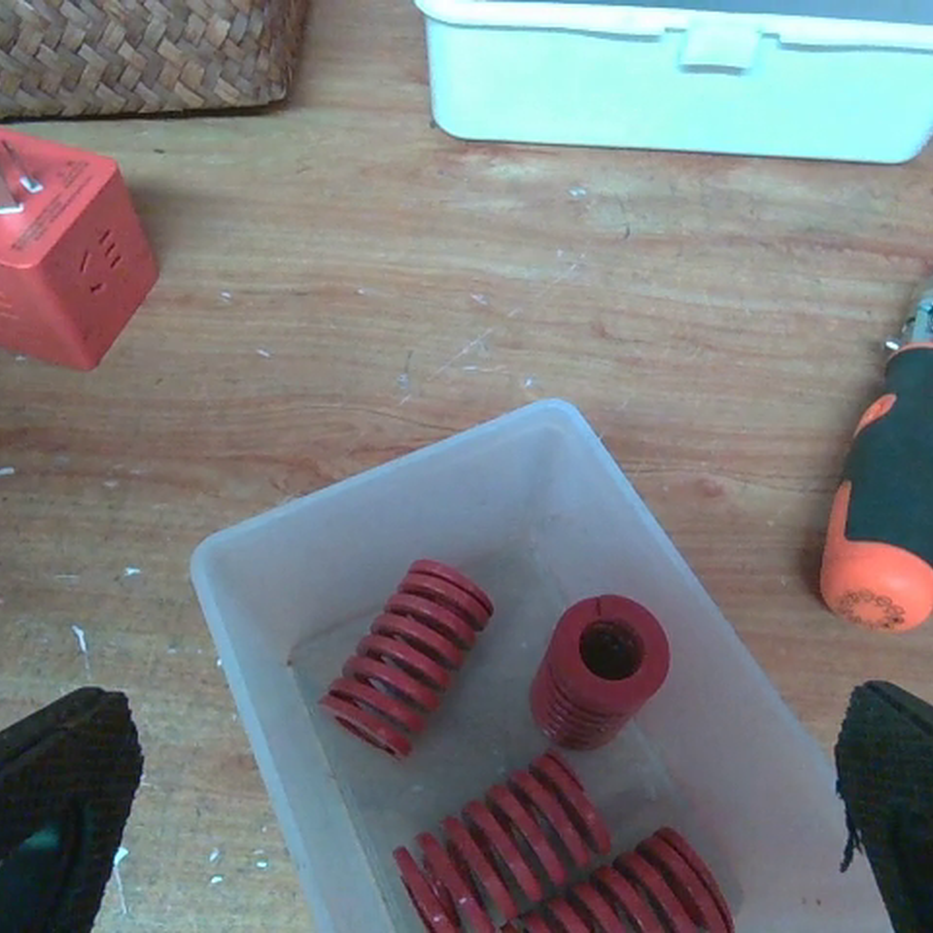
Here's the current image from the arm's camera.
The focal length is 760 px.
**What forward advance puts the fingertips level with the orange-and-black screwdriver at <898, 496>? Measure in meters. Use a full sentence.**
The approach depth from the fingertips to the orange-and-black screwdriver at <898, 496> is about 0.141 m.

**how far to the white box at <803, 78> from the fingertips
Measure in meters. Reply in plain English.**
Straight-line range from the fingertips to the white box at <803, 78>: 0.352 m.

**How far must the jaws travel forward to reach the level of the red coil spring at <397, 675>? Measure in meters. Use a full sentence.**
The forward distance from the fingertips along the approach axis to the red coil spring at <397, 675> is 0.090 m.

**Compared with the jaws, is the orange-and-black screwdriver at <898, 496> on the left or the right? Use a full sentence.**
The orange-and-black screwdriver at <898, 496> is positioned to the gripper's right.

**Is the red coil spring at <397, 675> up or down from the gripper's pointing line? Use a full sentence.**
To aim directly at the red coil spring at <397, 675>, the end effector must shift, in its own frame, down.

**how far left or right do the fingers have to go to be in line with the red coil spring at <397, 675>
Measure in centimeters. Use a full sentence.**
The side offset from the fingertips to the red coil spring at <397, 675> works out to 2.5 cm left.

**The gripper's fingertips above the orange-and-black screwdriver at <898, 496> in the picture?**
No.

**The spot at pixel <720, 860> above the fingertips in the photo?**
No.

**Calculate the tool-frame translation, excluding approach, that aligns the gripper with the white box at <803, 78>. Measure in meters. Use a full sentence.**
Aligning the claw with the white box at <803, 78> in the tool frame takes 0.140 m right and 0.075 m up.

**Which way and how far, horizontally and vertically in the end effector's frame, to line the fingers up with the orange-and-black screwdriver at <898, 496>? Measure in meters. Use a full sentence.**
To line the gripper up with the orange-and-black screwdriver at <898, 496> in its own frame, it should move 0.131 m right and 0.045 m down.

